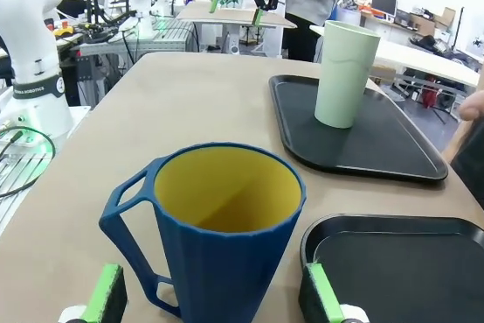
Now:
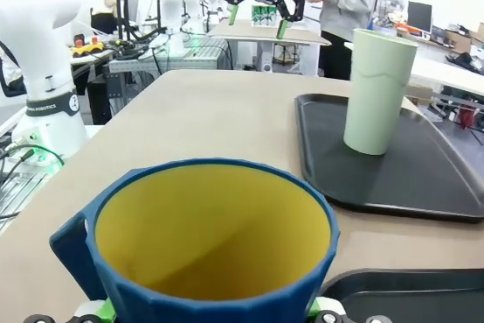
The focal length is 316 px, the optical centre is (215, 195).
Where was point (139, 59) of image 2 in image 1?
[109, 42]
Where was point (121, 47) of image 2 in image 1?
[91, 31]
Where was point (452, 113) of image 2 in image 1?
[414, 93]
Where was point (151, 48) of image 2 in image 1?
[121, 31]
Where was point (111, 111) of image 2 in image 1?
[80, 93]
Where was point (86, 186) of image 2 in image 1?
[94, 157]
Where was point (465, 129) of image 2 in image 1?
[427, 109]
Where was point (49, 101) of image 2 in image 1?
[38, 84]
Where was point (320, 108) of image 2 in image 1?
[292, 88]
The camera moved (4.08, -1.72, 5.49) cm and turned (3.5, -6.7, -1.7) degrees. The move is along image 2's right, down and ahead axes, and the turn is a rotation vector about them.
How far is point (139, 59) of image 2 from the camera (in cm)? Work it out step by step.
Match in image 1: (109, 42)
Lens distortion: too large to triangulate
Depth by eye ≈ 155.2 cm
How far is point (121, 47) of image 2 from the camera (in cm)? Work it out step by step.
Match in image 1: (91, 31)
Lens distortion: too large to triangulate
Depth by eye ≈ 168.3 cm
